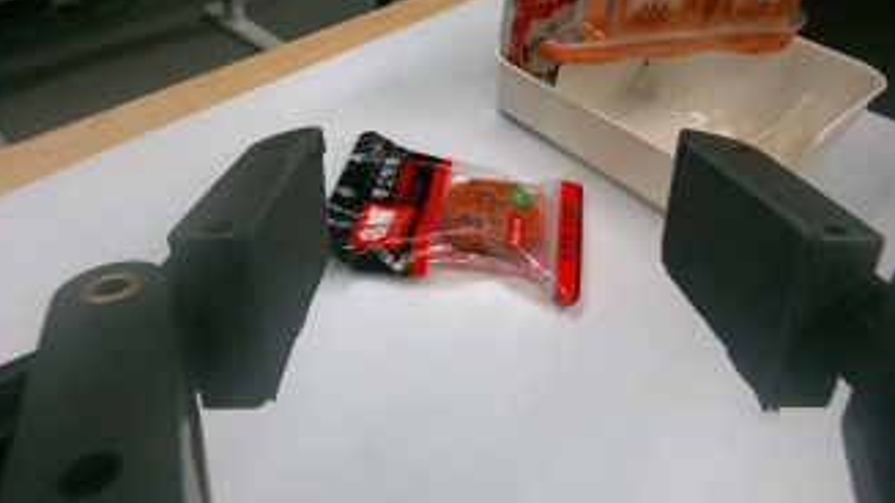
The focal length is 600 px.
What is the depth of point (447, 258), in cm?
33.9
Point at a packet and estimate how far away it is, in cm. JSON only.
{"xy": [425, 211], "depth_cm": 36.1}
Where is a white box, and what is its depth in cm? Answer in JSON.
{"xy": [778, 99], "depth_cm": 43.5}
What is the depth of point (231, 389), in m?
0.08
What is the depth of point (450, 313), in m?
0.33
